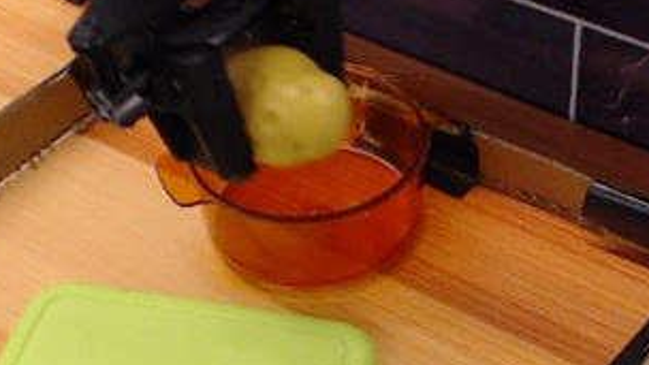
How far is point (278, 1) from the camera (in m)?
0.384
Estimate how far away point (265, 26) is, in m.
0.403
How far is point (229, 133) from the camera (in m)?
0.372
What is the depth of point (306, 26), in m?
0.391
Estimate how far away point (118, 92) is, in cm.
34.5
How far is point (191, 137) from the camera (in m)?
0.385
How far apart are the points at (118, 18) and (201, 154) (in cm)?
6.0
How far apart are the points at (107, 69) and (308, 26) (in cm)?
7.1
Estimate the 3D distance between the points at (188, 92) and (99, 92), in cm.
2.4
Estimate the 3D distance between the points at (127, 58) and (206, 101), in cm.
2.5
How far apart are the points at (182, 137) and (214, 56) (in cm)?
4.0
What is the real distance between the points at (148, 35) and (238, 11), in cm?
3.1
